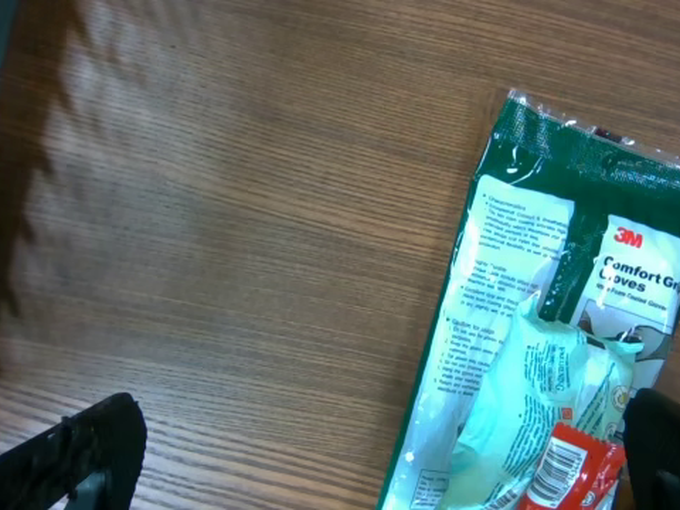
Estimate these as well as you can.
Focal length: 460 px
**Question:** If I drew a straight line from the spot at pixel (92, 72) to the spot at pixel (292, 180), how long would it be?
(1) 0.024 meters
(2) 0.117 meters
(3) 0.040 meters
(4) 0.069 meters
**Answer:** 2

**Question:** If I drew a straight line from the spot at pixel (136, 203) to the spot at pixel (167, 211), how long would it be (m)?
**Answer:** 0.017 meters

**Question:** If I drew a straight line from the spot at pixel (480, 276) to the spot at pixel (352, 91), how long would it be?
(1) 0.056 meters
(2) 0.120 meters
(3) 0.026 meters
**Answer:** 2

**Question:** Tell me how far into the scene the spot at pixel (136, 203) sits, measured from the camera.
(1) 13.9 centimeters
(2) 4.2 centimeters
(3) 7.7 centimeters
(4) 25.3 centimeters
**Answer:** 4

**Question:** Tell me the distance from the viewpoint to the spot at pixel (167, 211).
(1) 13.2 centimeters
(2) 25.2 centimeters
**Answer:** 2

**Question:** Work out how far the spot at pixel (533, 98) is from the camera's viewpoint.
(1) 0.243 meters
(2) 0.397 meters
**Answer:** 1

